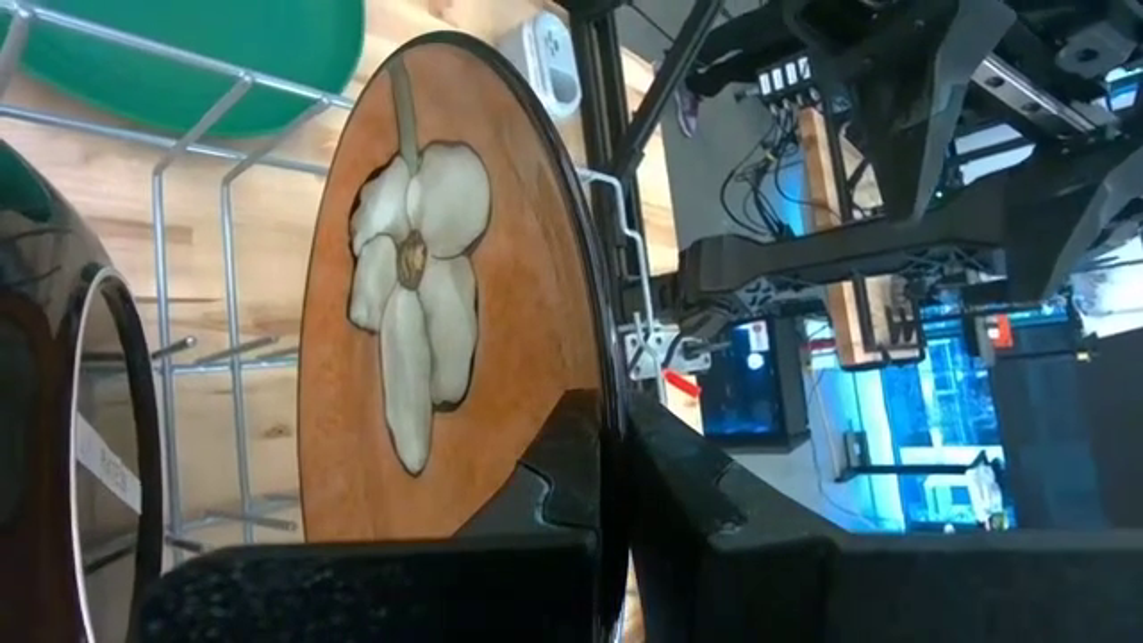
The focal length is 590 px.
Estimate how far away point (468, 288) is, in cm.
14.4
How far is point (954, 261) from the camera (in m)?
0.470
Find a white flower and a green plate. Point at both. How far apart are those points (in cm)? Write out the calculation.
White flower: at (418, 222), depth ≈ 16.0 cm
Green plate: at (295, 38), depth ≈ 40.3 cm
Gap across the image ≈ 22.5 cm
Depth gap = 40.3 - 16.0 = 24.3 cm
Straight-line distance = √(gap across the image² + depth gap²) = √(22.5² + 24.3²) = 33.1 cm
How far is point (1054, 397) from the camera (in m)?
3.233
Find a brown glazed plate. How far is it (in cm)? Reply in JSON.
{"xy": [458, 329], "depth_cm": 14.7}
